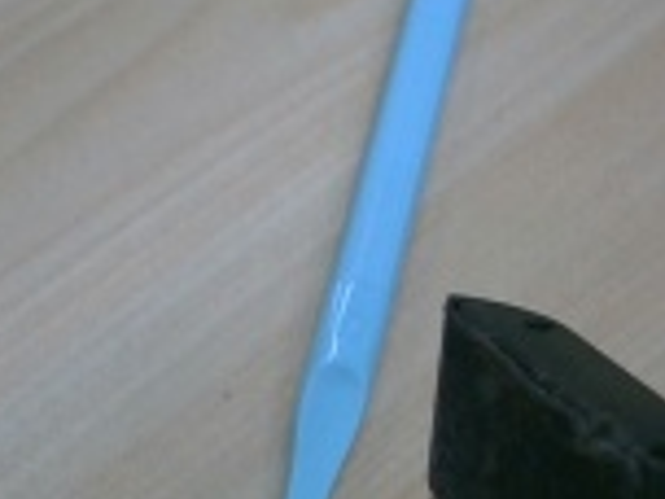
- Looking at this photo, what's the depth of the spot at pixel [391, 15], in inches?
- roughly 8.6 in
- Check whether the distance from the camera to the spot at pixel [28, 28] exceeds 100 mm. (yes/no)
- yes
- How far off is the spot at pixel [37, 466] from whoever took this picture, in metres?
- roughly 0.162 m
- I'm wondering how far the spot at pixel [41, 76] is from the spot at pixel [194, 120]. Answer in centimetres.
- roughly 3.4 cm
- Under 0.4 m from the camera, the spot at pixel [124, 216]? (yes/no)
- yes
